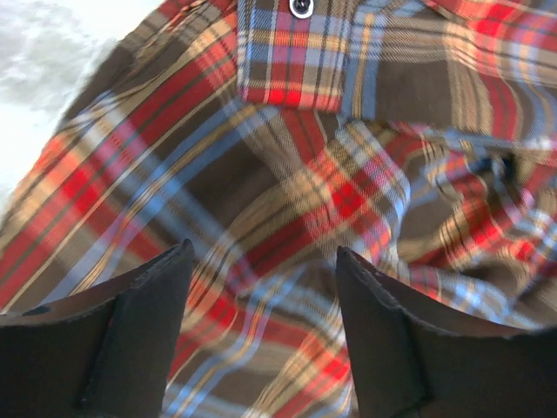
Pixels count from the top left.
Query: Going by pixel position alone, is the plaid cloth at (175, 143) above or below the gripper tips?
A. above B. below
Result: A
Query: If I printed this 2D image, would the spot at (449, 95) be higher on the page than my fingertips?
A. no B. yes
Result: B
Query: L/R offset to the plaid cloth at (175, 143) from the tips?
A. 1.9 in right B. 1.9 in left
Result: B
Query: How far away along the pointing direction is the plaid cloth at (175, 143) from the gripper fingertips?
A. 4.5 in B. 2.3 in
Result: B
